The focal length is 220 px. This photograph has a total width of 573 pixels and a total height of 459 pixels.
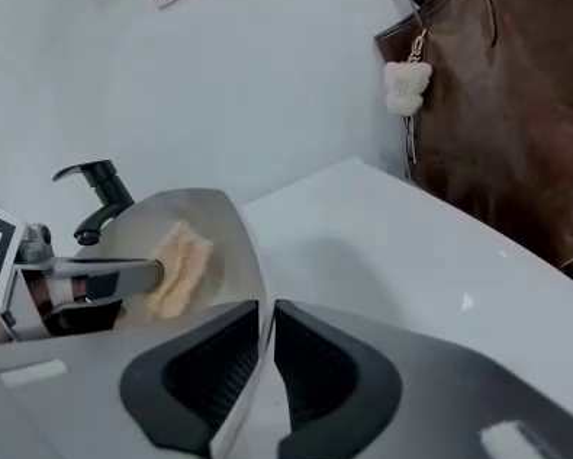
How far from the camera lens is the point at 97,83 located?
9.56 inches

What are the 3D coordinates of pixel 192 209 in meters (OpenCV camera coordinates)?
(-0.100, -0.019, 0.220)

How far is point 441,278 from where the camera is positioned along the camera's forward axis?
0.139 metres

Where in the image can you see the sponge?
(182, 265)

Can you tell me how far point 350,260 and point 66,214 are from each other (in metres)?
0.530

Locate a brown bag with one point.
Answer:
[518, 90]

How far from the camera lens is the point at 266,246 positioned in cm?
25.5

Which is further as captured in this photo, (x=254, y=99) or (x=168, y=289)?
(x=254, y=99)

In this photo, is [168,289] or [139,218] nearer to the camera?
[168,289]

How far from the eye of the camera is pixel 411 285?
0.147m

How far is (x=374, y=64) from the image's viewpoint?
0.964ft

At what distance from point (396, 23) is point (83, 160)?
59.7cm

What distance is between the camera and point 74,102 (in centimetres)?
24.6

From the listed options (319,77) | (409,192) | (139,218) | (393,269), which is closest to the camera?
(393,269)

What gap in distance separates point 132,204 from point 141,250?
6.9cm

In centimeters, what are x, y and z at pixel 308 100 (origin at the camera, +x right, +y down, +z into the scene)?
(3.7, -20.3, 31.3)

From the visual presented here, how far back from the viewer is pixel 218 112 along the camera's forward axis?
0.996 ft

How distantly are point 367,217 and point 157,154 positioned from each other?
13.16 inches

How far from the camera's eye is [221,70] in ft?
0.899
